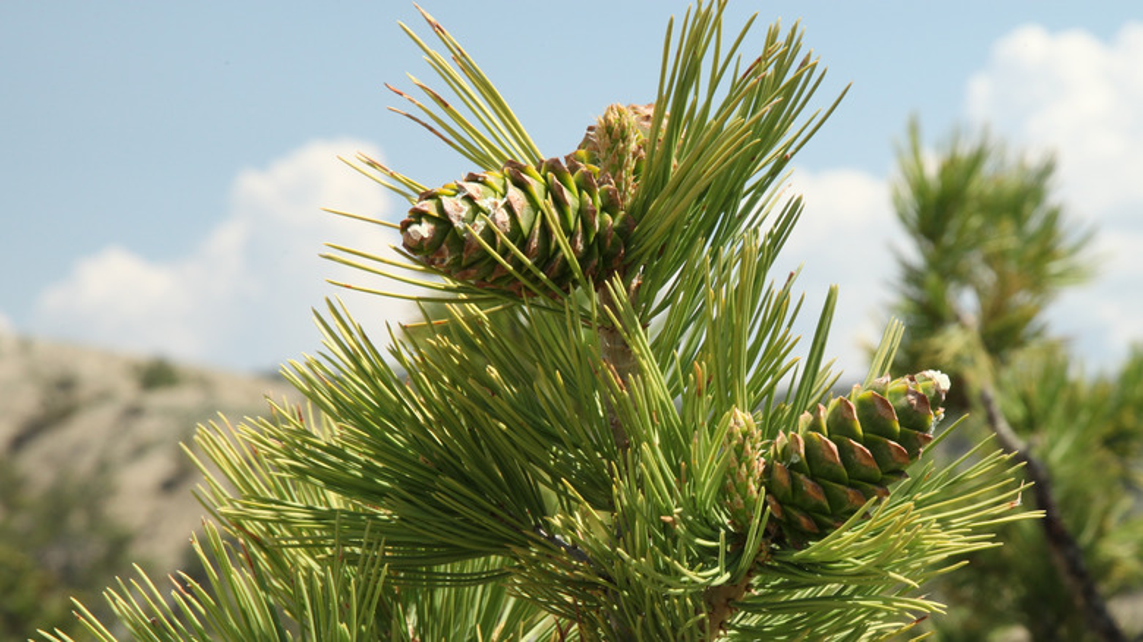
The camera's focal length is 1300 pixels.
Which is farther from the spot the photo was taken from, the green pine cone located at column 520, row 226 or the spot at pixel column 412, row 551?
the spot at pixel column 412, row 551
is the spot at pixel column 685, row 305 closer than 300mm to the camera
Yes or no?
no
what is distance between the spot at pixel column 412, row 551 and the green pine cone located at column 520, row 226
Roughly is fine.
171mm
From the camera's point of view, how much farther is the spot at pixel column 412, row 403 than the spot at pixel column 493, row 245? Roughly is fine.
82mm
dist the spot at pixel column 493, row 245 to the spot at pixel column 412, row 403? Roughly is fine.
114mm
